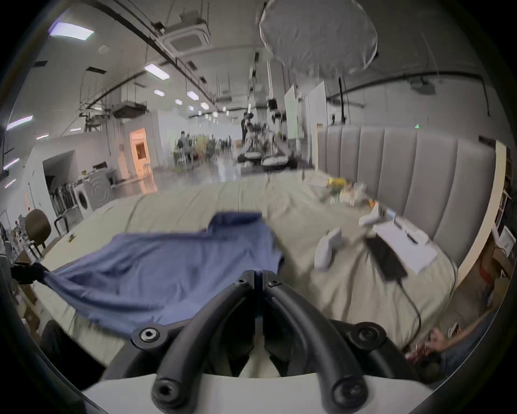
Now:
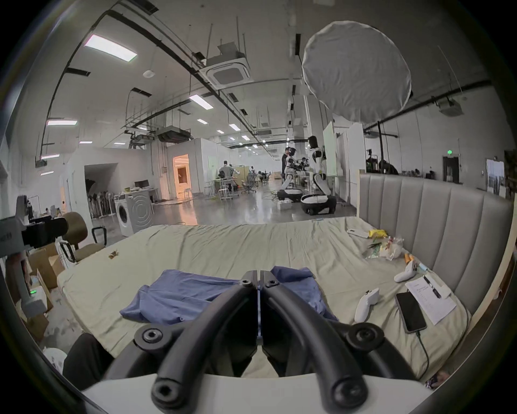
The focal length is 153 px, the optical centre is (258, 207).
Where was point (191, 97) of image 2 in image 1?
[147, 67]
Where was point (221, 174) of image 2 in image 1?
[180, 145]
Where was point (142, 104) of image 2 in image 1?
[97, 82]
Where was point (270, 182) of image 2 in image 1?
[232, 150]
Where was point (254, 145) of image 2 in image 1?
[214, 113]
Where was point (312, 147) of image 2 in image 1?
[271, 109]
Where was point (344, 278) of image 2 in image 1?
[300, 222]
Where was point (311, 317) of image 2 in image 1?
on the gripper
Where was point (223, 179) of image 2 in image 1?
[182, 149]
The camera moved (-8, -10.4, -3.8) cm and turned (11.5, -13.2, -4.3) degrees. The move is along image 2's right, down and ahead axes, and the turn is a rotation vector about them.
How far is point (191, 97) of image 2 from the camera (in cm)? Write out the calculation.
In image 1: (147, 67)
Lens distortion: too large to triangulate
Depth by eye ~ 345.4 cm
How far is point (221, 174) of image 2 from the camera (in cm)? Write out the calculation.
In image 1: (180, 145)
Lens distortion: too large to triangulate
Depth by eye ~ 636.0 cm
